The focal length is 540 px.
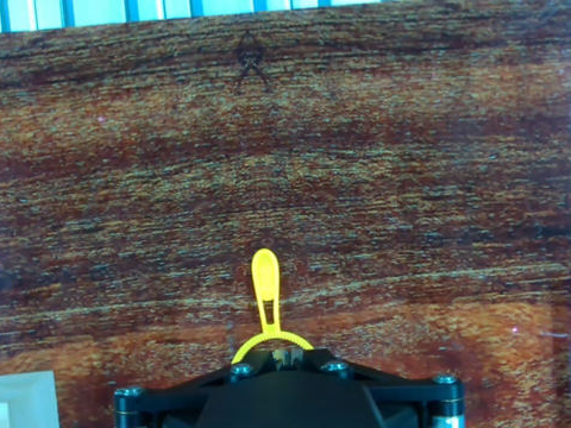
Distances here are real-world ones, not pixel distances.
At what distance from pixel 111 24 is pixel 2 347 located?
8.15 inches

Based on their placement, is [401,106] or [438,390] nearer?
[438,390]

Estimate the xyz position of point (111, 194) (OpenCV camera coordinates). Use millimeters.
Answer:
(-106, -12, 329)

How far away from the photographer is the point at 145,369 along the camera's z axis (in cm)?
33.0

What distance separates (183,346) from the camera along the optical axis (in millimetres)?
330

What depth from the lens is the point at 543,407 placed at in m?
0.334

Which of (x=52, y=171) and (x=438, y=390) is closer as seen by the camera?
(x=438, y=390)

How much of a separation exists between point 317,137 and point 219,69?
73 mm

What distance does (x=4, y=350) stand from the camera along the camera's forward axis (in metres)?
0.329

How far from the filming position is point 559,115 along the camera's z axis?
13.17 inches

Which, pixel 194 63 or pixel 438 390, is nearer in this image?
pixel 438 390

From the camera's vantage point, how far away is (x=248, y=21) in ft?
1.087

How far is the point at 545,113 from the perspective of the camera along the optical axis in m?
0.334

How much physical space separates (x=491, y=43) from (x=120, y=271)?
26.8cm

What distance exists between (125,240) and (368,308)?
15.5cm

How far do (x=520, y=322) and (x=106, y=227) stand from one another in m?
0.263

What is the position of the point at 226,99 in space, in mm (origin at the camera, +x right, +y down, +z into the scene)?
(-36, -70, 331)

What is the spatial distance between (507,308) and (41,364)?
0.289 metres

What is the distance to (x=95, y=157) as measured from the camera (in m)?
0.329

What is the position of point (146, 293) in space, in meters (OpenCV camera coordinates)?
(-0.085, 0.048, 0.330)

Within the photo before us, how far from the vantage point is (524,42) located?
334 mm
